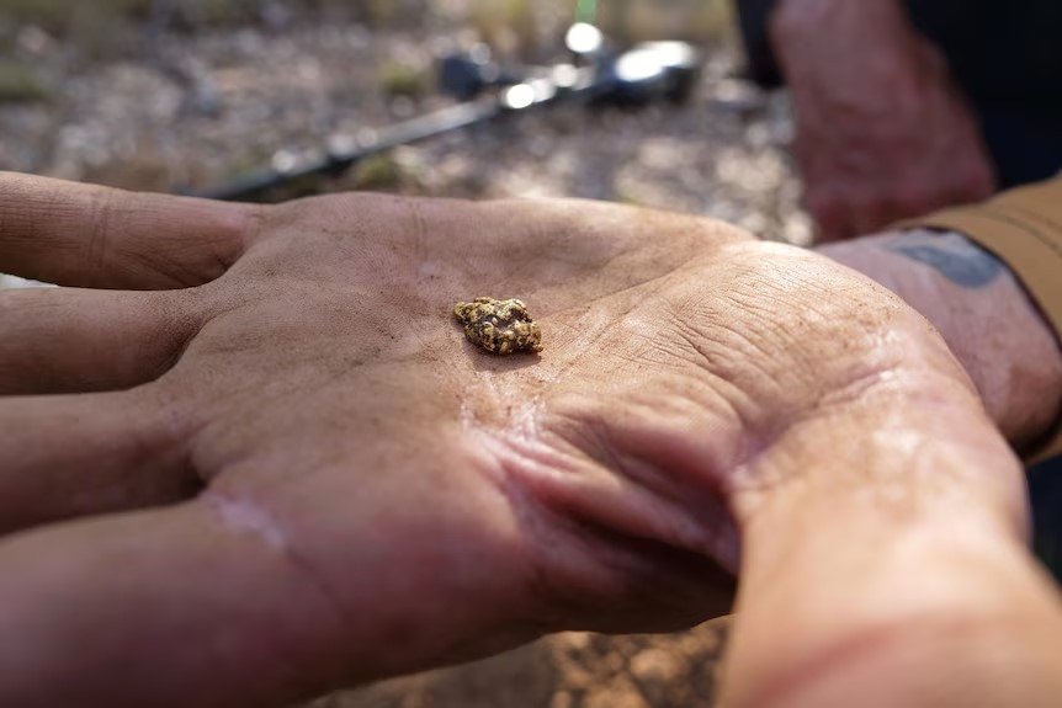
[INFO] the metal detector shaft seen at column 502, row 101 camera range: 180 cm.
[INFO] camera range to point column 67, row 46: 212 cm.
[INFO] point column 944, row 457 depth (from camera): 64 cm.
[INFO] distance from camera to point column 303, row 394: 73 cm.
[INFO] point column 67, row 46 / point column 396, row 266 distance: 148 cm.
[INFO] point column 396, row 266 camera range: 86 cm.
